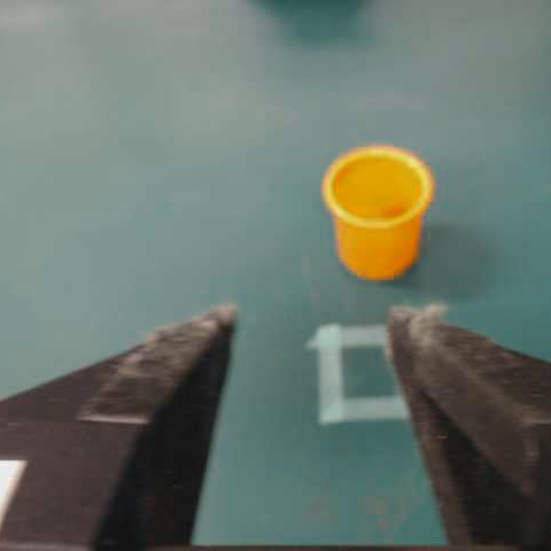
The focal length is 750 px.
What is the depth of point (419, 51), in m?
0.549
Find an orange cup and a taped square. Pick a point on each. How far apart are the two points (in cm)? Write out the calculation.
Orange cup: pixel (375, 211), depth ≈ 44.7 cm
Taped square: pixel (352, 372), depth ≈ 40.8 cm
Gap across the image ≈ 9.4 cm
Depth gap = 44.7 − 40.8 = 3.9 cm
Total distance = √(gap across the image² + depth gap²) = √(9.4² + 3.9²) = 10.2 cm
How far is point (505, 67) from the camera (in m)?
0.531
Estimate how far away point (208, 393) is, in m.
0.140
